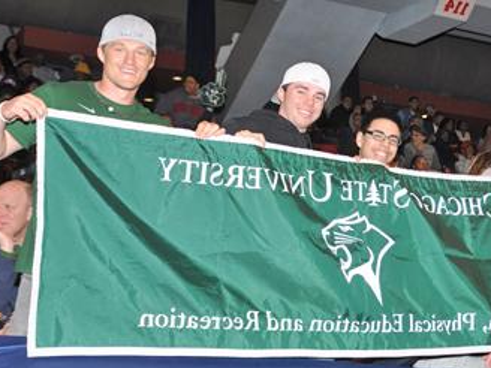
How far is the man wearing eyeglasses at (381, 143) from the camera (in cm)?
411.7
